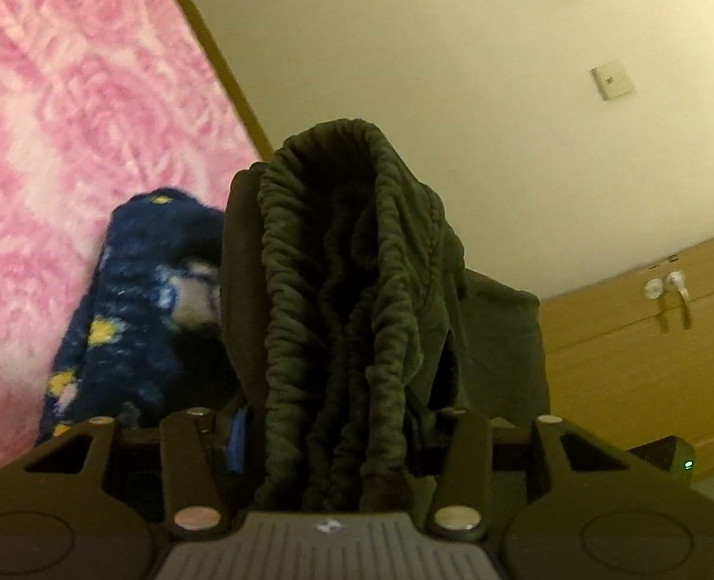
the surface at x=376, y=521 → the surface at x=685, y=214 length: 1253 millimeters
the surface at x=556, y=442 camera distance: 81 millimeters
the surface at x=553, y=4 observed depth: 851 millimeters
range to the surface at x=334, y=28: 1056 millimeters
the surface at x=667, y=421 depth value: 963 millimeters
